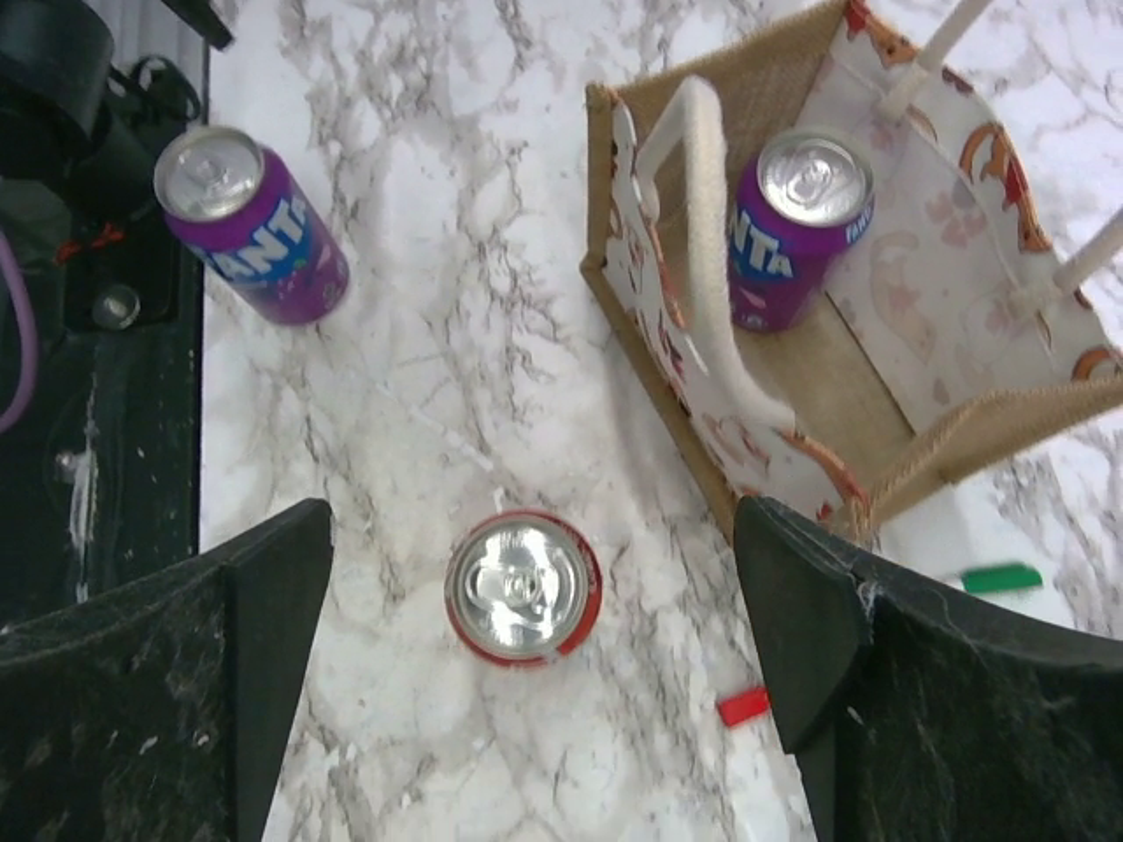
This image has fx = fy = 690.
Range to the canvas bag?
339 millimetres
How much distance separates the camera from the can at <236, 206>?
328 millimetres
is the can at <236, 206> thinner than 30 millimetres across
No
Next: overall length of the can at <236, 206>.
119 millimetres
